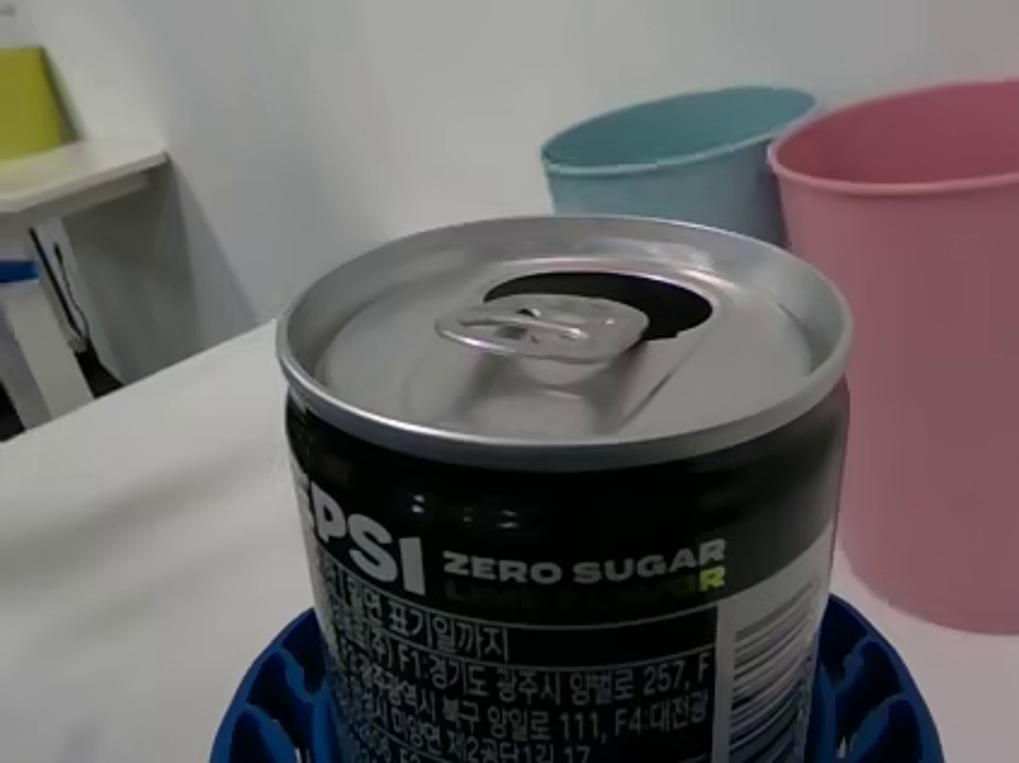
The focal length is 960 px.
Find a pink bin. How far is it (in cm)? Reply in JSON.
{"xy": [1000, 288], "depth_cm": 37.0}
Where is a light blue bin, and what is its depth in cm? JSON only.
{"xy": [711, 160], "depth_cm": 47.4}
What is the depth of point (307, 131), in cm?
118.5
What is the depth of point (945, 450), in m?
0.410
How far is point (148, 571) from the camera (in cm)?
64.2
